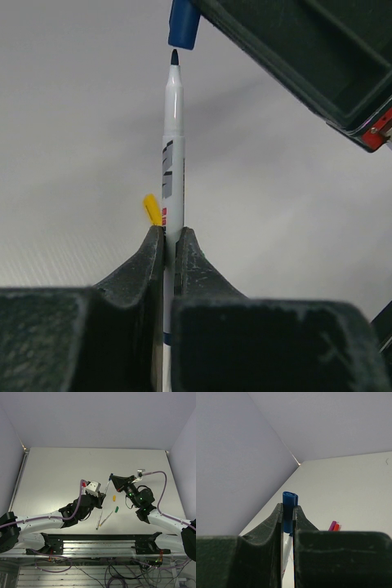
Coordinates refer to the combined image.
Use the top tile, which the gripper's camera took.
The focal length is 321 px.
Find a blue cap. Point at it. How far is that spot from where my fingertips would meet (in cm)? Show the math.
Where the fingertips would meet: at (191, 238), depth ≈ 14.9 cm
Blue cap: at (183, 15), depth ≈ 12.0 cm
Forward = object depth - fingertip depth = 12.0 - 14.9 = -2.9 cm
Right of the fingertips ≈ -0.3 cm
Down from the fingertips ≈ -8.8 cm
Total distance = √(forward² + right² + down²) = √((-2.9)² + (-0.3)² + (-8.8)²) = 9.3 cm
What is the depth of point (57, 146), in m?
0.373
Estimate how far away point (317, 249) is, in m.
0.412
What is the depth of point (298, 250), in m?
0.402
